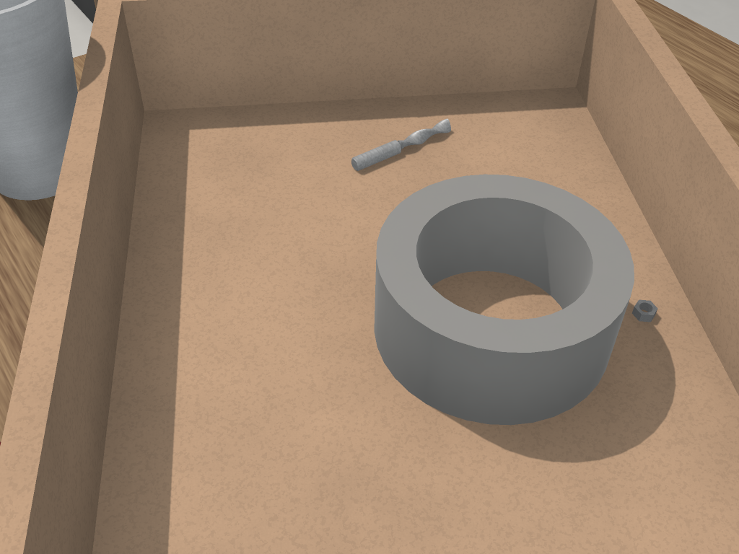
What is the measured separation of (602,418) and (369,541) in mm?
115

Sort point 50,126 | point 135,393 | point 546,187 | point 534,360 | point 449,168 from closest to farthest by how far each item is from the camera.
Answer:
point 534,360
point 135,393
point 546,187
point 50,126
point 449,168

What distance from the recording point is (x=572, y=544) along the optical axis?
32.3cm

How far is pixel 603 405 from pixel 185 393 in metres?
0.183

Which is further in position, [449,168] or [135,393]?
[449,168]

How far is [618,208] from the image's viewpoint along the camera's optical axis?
0.462 metres

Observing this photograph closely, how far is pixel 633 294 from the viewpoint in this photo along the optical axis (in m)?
0.417

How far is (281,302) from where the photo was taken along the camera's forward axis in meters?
0.409

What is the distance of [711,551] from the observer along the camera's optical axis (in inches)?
12.66

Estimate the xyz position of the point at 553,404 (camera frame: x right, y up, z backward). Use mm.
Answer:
(78, -54, -357)

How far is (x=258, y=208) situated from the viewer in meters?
0.458

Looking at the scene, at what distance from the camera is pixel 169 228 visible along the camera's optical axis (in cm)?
44.6

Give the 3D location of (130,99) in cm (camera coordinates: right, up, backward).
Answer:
(-13.4, 10.0, -47.4)

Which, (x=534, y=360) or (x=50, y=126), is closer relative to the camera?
(x=534, y=360)

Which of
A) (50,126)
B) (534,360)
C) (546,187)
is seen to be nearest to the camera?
(534,360)

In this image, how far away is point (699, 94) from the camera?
0.413 m

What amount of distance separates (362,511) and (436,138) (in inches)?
9.87

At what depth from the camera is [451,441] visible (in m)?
0.355

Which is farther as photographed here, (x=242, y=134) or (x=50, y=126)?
(x=242, y=134)

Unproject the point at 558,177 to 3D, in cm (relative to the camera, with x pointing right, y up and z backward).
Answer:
(10.7, 5.7, -48.1)

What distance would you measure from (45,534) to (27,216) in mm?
239

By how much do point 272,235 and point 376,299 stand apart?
91mm

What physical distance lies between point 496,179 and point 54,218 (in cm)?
19.8
